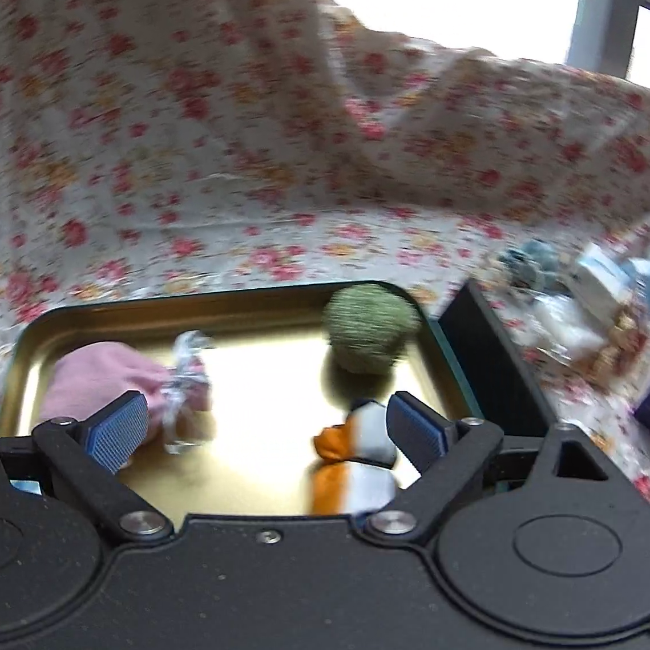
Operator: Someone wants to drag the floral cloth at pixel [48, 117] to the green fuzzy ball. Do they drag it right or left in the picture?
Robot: right
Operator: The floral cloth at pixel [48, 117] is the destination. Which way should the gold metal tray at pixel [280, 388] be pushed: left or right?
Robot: left
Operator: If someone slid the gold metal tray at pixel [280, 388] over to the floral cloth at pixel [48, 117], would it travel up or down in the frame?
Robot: up
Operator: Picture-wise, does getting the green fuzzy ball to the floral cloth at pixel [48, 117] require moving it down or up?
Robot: up
